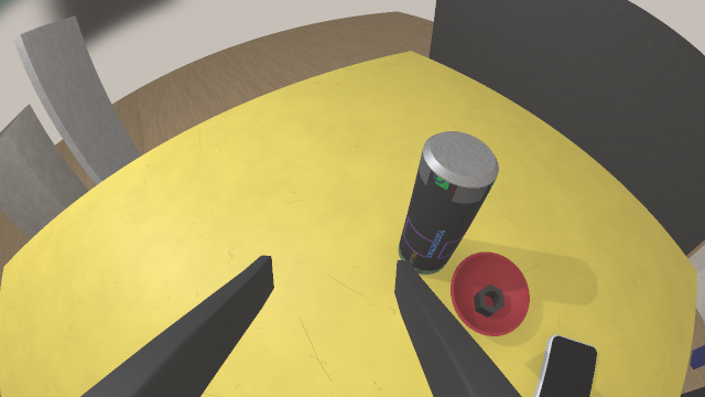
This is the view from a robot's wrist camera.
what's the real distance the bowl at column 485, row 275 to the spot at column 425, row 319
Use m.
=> My estimate is 0.193 metres.
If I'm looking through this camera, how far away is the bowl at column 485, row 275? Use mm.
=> Depth: 238 millimetres.
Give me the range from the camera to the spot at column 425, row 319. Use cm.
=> It's roughly 8.2 centimetres from the lens.
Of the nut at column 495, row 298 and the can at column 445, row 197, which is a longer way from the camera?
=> The nut is the more distant one.
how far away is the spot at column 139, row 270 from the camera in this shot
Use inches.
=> I'd say 9.5 inches.
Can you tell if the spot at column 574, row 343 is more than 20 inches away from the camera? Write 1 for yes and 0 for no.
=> 0
